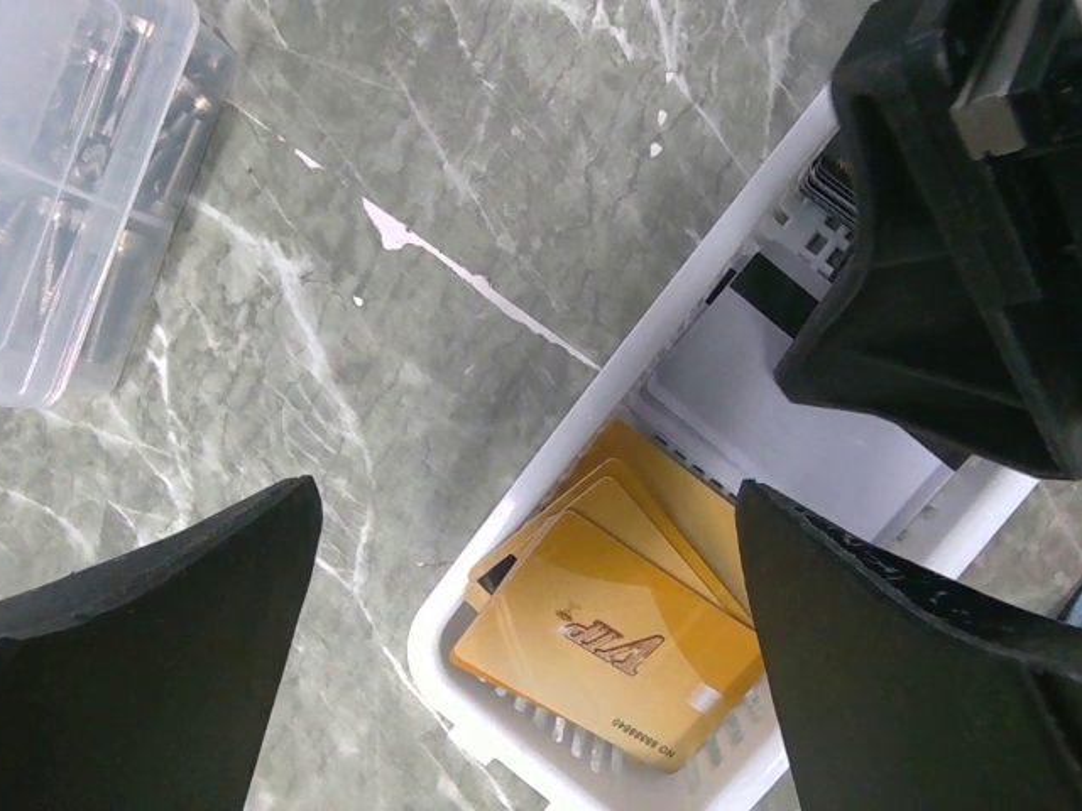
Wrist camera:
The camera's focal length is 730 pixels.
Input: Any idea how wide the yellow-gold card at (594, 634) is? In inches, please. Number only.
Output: 2.1
